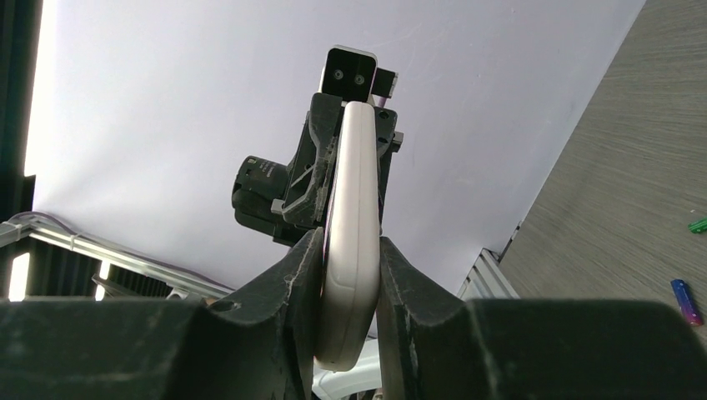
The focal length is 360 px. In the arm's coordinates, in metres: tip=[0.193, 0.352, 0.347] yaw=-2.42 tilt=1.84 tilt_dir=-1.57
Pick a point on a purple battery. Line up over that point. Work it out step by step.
Purple battery: pixel (684, 291)
Spot straight below the gripper: right of the image
Gap right in the image ≈ 0.038 m, ignoring height (the point only appears left of the landing spot because of the viewpoint)
Gap up in the image ≈ 0.174 m
Image right, in the arm's axes = (cos(yaw), sin(yaw)) = (cos(-2.42), sin(-2.42)) = (-0.751, -0.661)
Image up, in the arm's axes = (-sin(yaw), cos(yaw)) = (0.661, -0.751)
Move = gap right · image right + gap up · image up = 0.038 · (-0.751, -0.661) + 0.174 · (0.661, -0.751) = (0.086, -0.156) m
Target = tip + move = (0.193, 0.352) + (0.086, -0.156) = (0.279, 0.196) m
Distance to move = √(0.086² + (-0.156)²) = 0.178 m
Lined up before the move (within 0.02 m)? 0.178 ≥ 0.02, so no
